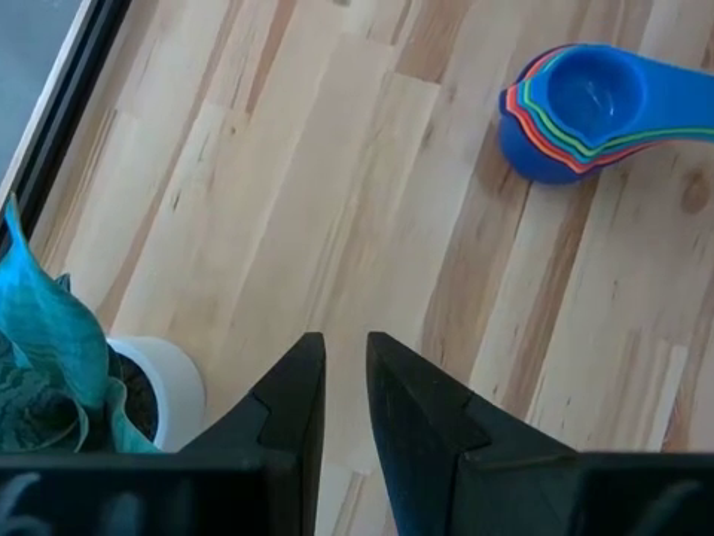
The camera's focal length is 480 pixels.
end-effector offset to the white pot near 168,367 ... Left 10 cm, then down 11 cm, then forward 19 cm.
